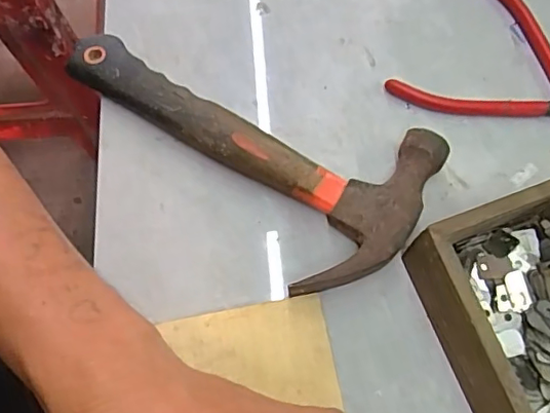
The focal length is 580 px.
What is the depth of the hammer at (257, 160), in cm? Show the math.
Edge pixels: (66, 63), (436, 174)
True span parallel to the image plane: about 25.0 cm
Span in pixels = sqrt((436 - 66)^2 + (174 - 63)^2) = 386 px
Distance = focal length * true span / span in pixels = 580 * 25.0 / 386 = 37.6 cm
